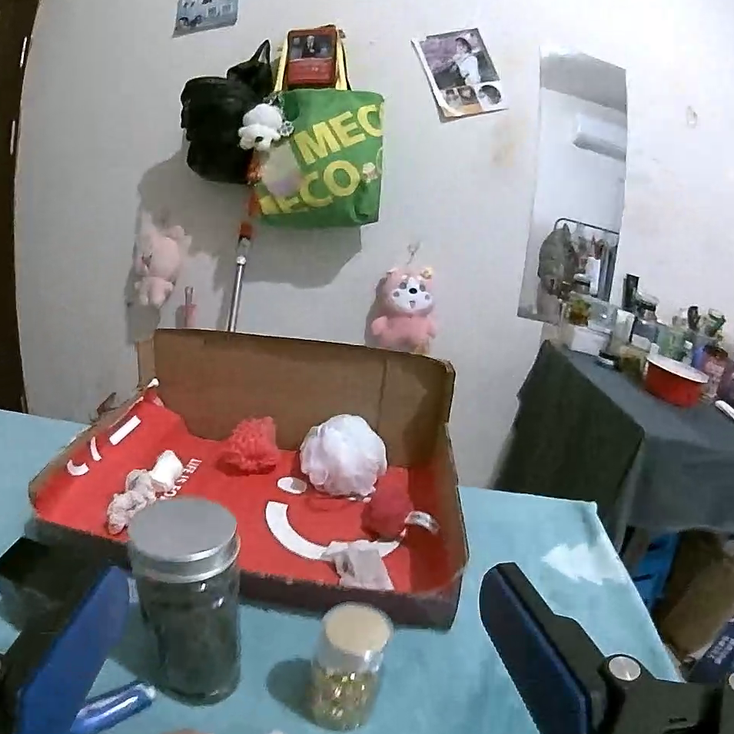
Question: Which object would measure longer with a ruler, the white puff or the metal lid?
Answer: The white puff

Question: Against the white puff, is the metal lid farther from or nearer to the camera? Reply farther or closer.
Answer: Closer

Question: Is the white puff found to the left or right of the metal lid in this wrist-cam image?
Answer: Right

